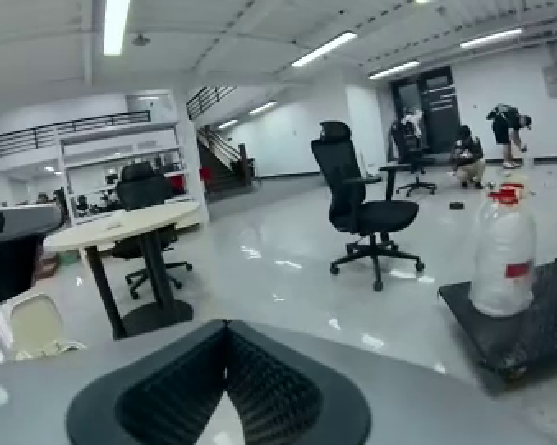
Query: What's the camera's distance to the point at (229, 40) (meters)?
Result: 2.94 m
Query: How far is the bin at pixel (35, 321) from where the picture was taken (meters)?
Result: 0.61 m
Query: Quick one: depth of the point at (327, 243) (meters)?
Result: 2.55 m
Query: I want to know how far the point at (398, 127) is from the point at (436, 74). Give it in meters.
Result: 3.25 m
Query: please estimate depth for the point at (460, 184)
Give it in meters.
Result: 3.85 m
Query: Could you estimate how far the point at (319, 104) is from the camera (meters)?
Result: 5.29 m
